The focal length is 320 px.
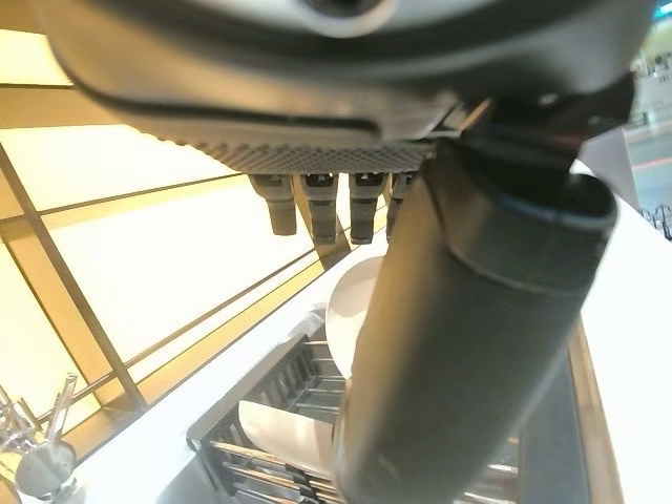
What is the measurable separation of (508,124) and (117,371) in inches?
22.26

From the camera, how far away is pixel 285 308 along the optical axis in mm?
612

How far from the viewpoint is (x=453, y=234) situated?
54 mm

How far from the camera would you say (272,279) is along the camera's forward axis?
74.1 centimetres

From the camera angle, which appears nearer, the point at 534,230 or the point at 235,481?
the point at 534,230

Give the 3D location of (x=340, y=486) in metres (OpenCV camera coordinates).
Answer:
(-0.003, 0.063, 0.090)

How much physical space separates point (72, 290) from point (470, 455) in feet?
1.826

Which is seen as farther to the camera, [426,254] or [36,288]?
[36,288]

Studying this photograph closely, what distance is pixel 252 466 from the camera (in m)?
0.341

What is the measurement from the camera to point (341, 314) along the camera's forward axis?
0.498 meters

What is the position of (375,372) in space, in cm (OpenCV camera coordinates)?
(0.5, 2.4, 7.2)

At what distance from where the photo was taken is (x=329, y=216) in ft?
0.527

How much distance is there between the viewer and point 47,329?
1.364 ft

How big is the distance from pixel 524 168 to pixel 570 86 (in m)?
0.013

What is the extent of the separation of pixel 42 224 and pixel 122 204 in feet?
0.359

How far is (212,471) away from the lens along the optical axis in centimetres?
37.0

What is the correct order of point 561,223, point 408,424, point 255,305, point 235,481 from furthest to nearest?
point 255,305 → point 235,481 → point 408,424 → point 561,223

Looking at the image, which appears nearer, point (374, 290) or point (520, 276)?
point (520, 276)

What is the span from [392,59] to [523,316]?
0.149 feet

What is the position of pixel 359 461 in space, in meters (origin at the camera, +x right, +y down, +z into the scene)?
(0.002, 0.050, 0.081)

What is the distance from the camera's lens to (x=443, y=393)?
2.51 inches

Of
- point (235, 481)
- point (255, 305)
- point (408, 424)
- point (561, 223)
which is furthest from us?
point (255, 305)
